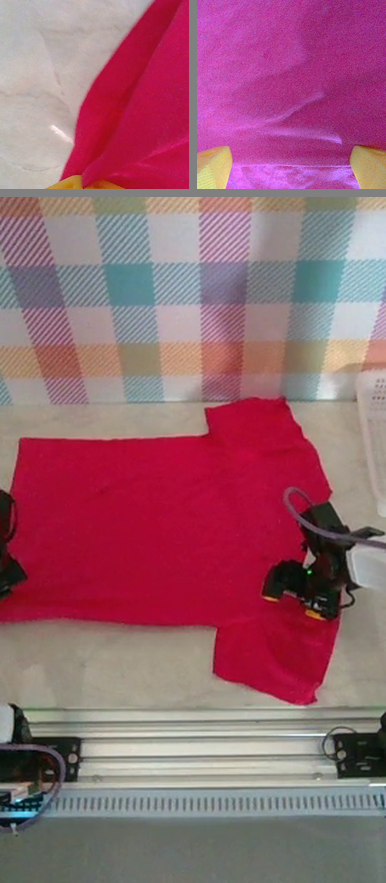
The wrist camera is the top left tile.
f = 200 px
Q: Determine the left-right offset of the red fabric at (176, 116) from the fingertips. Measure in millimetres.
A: right 58 millimetres
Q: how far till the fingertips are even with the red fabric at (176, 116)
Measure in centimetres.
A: 4.2 centimetres
